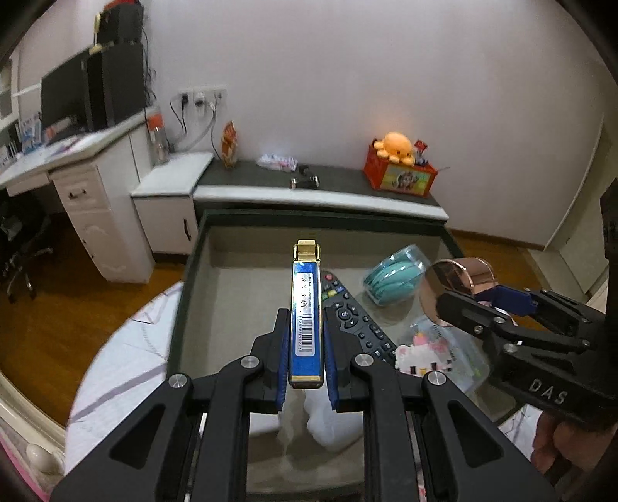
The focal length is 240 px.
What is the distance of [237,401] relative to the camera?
0.184 ft

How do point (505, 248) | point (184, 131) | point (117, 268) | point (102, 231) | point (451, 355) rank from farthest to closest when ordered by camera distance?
point (505, 248) > point (184, 131) > point (117, 268) > point (102, 231) > point (451, 355)

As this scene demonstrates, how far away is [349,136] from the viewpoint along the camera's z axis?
109.2cm

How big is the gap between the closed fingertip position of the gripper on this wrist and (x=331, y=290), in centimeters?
9.3

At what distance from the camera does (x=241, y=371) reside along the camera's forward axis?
2.71 inches

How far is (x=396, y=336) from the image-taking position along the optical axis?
20.9 cm

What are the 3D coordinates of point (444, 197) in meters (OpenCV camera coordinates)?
(0.956, -0.383, 1.369)

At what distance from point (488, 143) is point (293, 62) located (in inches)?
50.04

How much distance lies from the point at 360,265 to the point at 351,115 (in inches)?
40.56

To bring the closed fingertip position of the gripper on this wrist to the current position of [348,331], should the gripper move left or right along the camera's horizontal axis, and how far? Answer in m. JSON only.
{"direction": "right", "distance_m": 0.039}

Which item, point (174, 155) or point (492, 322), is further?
point (174, 155)

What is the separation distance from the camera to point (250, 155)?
1.130 metres

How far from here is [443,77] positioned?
812mm

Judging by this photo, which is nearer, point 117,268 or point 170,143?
point 117,268

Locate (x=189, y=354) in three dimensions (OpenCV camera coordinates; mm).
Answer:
(-84, 74, 150)

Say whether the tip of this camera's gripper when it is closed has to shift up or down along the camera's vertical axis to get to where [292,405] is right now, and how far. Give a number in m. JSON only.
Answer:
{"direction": "down", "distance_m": 0.081}

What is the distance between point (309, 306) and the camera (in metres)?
0.111

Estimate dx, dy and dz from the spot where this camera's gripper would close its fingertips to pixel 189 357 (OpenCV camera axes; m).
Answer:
(-0.083, 0.041, 0.018)

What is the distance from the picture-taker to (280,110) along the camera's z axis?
978 millimetres

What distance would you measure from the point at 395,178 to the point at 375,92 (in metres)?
0.447

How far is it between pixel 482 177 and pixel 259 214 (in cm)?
171.7

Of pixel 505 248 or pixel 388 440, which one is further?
pixel 505 248

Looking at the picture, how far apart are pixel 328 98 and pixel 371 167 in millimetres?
405

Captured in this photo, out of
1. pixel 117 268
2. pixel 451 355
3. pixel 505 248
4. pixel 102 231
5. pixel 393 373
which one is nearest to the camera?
pixel 393 373

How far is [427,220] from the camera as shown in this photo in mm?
1009

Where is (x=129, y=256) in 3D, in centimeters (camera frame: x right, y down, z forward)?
(-77.4, 1.0, 85.6)

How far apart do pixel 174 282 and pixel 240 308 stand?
1.021 m
